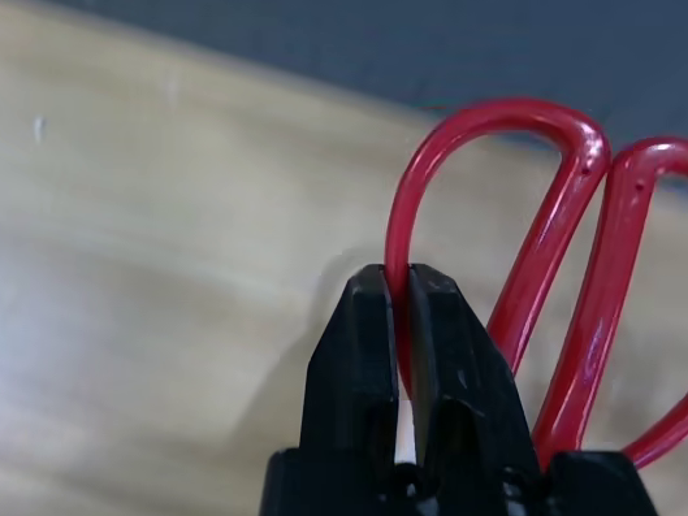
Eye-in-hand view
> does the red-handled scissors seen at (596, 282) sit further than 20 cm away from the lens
nope
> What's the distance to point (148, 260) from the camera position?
It's roughly 18.1 cm from the lens.
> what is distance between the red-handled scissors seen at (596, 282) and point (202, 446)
They're about 12.0 cm apart.
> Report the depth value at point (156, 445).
It's about 15.6 cm away.
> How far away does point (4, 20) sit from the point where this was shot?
Looks like 21.7 cm.
